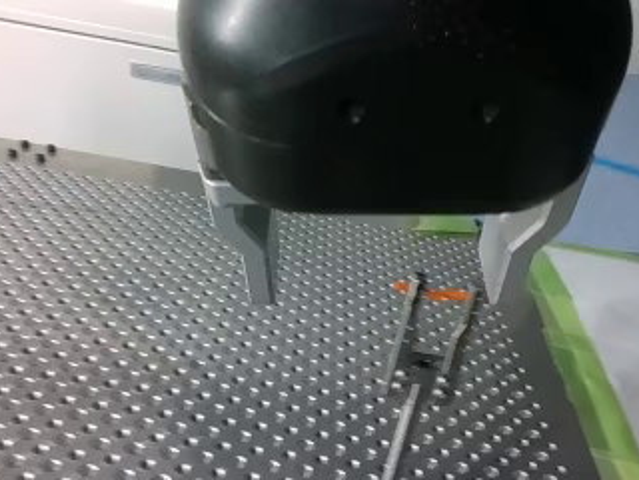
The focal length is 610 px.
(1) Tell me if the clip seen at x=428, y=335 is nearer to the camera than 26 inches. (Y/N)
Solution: Y
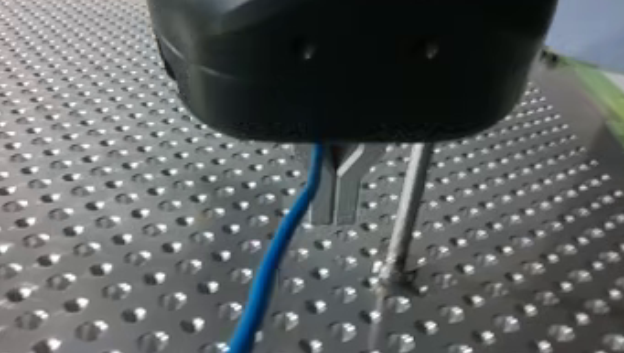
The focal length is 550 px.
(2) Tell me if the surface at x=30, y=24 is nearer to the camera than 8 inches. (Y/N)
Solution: N
